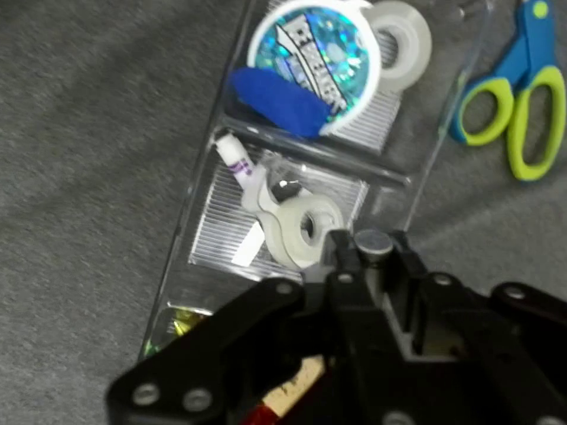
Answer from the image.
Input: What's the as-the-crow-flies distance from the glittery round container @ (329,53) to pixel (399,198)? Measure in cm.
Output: 12.3
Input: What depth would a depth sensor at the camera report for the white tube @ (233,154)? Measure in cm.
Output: 27.5
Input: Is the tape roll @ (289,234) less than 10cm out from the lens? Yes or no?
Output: No
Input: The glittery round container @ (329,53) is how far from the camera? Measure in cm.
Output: 24.9
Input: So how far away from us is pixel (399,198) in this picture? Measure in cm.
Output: 31.9
